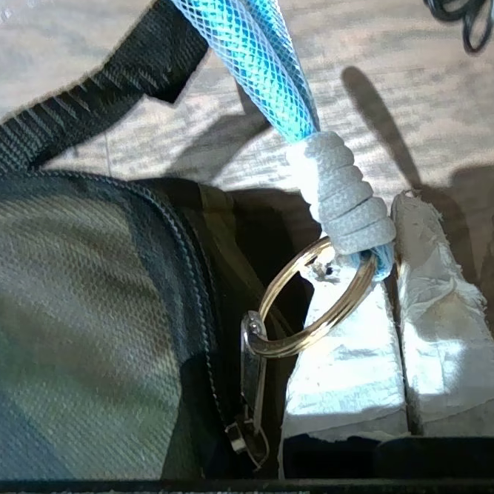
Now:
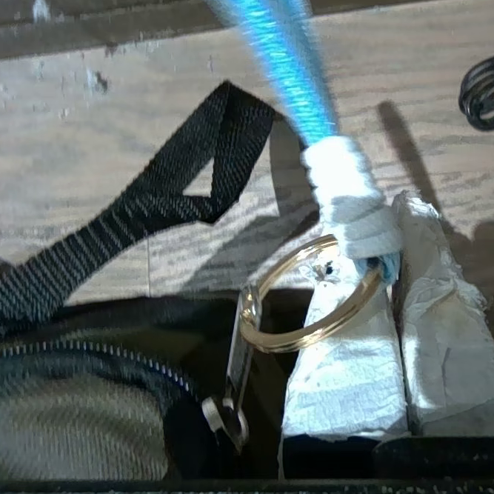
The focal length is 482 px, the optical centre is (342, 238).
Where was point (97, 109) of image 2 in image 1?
[41, 9]
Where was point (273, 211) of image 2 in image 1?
[237, 110]
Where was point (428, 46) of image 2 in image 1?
out of view
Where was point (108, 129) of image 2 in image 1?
[55, 31]
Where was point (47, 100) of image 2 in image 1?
out of view
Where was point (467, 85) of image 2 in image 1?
out of view
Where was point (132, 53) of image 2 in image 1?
out of view
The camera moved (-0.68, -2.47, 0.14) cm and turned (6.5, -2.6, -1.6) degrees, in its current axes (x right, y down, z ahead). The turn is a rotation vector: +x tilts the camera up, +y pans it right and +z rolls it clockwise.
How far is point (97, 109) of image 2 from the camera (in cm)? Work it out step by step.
Match in image 1: (41, 9)
Lens distortion: small
Without the rotation = (41, 9) rotated by (-6.5, 2.6, 1.6) degrees = (89, 70)
Disparity in y = 70 - 109 = -39 px
Pixels from centre = 70 - 238 = -168 px
Depth = (focal length · move down - pixels from centre · move ahead) / disparity = (482 · (-2.47) - (-168) · 0.14) / (-39) = (-1190.54 - (-23.52)) / (-39) = -1167.02 / (-39) = 29.9 cm
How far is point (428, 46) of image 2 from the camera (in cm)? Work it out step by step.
Match in image 1: out of view, so can't triangulate
Depth by eye ≈ 26.5 cm
